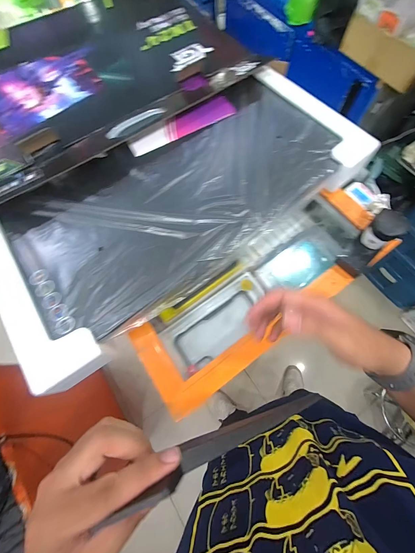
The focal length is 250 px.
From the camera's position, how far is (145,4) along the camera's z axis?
1.325 m

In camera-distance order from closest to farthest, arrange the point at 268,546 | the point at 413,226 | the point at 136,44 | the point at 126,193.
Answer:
the point at 268,546 < the point at 126,193 < the point at 136,44 < the point at 413,226

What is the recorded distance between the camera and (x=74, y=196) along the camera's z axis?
16.36 inches

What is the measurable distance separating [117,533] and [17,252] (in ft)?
1.177

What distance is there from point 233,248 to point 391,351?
0.222 m

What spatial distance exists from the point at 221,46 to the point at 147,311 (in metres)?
0.574

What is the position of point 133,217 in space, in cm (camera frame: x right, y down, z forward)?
(-11.6, -9.6, 39.8)

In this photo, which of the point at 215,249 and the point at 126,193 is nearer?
the point at 215,249

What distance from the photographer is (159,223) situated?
0.394 m

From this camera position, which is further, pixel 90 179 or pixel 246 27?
pixel 246 27

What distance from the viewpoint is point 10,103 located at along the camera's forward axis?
46.2 cm

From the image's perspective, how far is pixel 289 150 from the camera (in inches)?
16.75

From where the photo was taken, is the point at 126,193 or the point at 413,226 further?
the point at 413,226

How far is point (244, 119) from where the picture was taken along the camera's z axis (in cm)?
45.2

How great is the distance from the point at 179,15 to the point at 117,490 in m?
0.823

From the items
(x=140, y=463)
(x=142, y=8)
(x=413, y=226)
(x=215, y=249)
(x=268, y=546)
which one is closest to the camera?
(x=140, y=463)

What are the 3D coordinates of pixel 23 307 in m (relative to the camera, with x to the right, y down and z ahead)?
(-0.263, 0.041, 0.379)

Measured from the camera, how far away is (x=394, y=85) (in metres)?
0.837

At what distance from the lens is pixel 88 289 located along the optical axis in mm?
365

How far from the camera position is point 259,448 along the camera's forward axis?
1.219 ft

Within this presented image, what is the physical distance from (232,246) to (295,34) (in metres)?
1.363

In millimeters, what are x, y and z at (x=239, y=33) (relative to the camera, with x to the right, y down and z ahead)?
(189, -1457, 1398)

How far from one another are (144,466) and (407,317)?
1.810m
